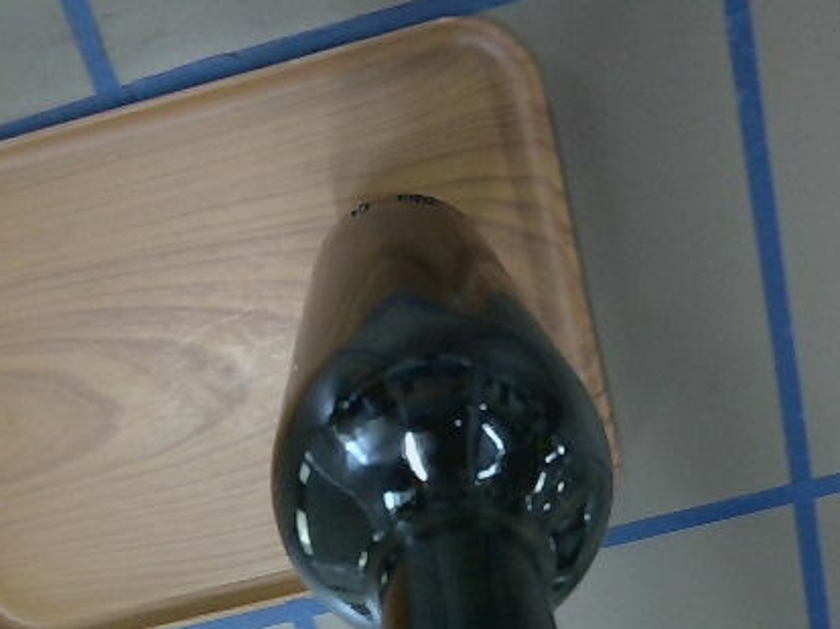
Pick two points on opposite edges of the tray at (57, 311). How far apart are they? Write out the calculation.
Real size ≈ 22.7 cm
Edge pixels: (147, 103), (284, 598)
Apparent size = √((284 − 147)² + (598 − 103)²) = 514 px
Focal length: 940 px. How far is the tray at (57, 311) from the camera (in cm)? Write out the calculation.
Distance from the camera = focal length × real size / apparent size = 940 × 22.7 / 514 = 41.5 cm
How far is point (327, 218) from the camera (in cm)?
38.5
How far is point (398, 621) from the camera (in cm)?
15.0
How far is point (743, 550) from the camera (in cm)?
44.6
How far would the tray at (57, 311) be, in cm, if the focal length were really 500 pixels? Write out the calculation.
Distance from the camera = focal length × real size / apparent size = 500 × 22.7 / 514 = 22.1 cm
